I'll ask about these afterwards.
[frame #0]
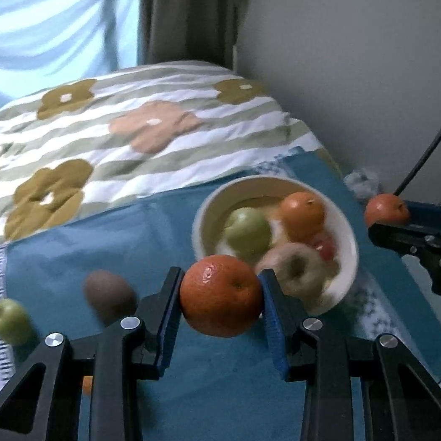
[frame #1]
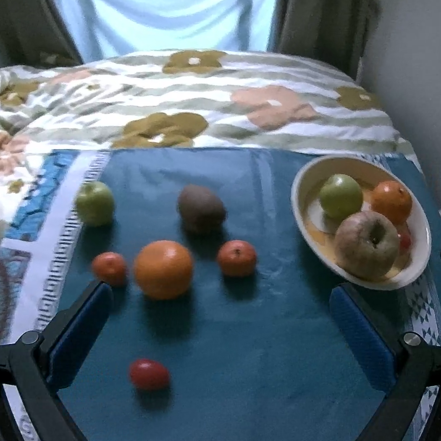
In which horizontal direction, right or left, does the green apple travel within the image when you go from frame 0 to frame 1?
Left

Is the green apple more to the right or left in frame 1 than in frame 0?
Left

